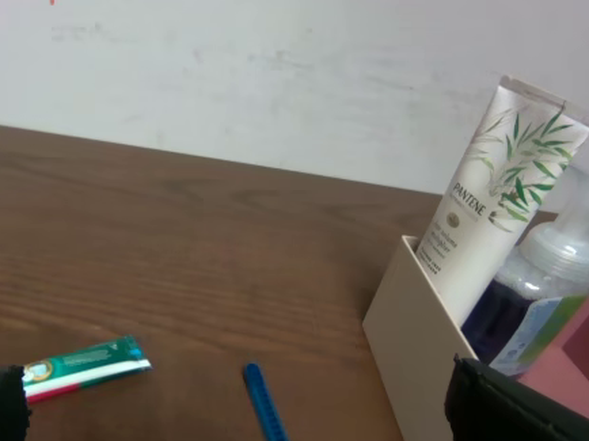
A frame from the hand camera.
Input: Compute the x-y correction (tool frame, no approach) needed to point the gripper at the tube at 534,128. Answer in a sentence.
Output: Aligning the claw with the tube at 534,128 in the gripper frame takes 164 mm to the right and 18 mm up.
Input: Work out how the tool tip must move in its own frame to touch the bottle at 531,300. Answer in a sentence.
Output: In the end effector's frame, the offset from the fingertips to the bottle at 531,300 is 194 mm to the right, 92 mm down and 161 mm forward.
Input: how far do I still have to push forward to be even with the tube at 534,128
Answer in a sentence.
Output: The fingertips would draw level with the tube at 534,128 after a forward move of 165 mm.
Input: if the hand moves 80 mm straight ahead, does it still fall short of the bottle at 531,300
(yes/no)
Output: yes
